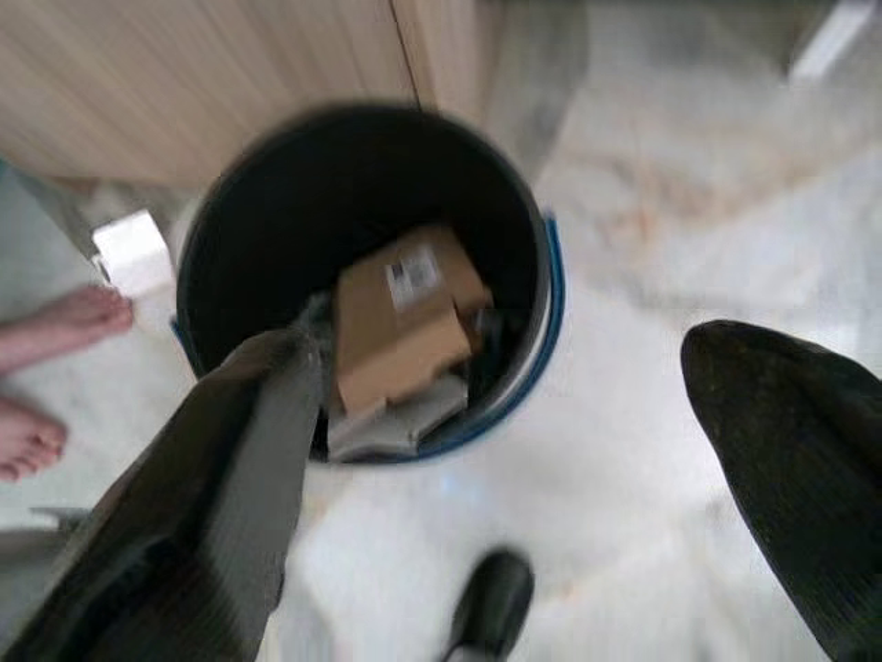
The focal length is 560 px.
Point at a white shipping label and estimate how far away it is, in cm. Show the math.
Location: (415, 276)
Endpoints: (390, 289), (436, 263)
Size in pixels = √((436 - 390)² + (289 - 263)²) = 53 px
Physical size ≈ 4.8 cm
Depth = focal length · physical size / size in pixels = 560 · 4.8 / 53 = 50.7 cm
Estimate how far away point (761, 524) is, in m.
0.081
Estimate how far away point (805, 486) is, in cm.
7.0
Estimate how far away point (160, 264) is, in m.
0.789
